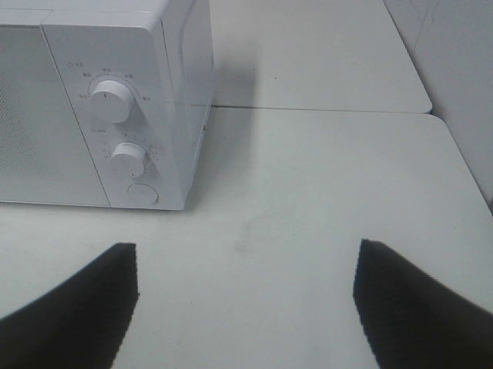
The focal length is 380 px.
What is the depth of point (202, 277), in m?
0.44
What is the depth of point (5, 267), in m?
0.45
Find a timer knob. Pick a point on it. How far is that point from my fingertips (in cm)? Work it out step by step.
Where the fingertips would meet: at (247, 268), depth ≈ 12.0 cm
Timer knob: at (129, 159), depth ≈ 40.5 cm
Forward = object depth - fingertip depth = 40.5 - 12.0 = 28.5 cm
Right of the fingertips ≈ -12.4 cm
Down from the fingertips ≈ -4.1 cm
Distance = √(forward² + right² + down²) = √(28.5² + (-12.4)² + (-4.1)²) = 31.3 cm
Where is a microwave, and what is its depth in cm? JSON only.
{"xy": [106, 80], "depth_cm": 35.4}
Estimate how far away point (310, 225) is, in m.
0.50
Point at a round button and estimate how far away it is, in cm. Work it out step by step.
Location: (112, 99)
Edges: (103, 120), (120, 83)
Apparent size = √((120 - 103)² + (120 - 83)²) = 41 px
Physical size ≈ 4.0 cm
Distance = focal length · physical size / apparent size = 380 · 4.0 / 41 = 37.1 cm
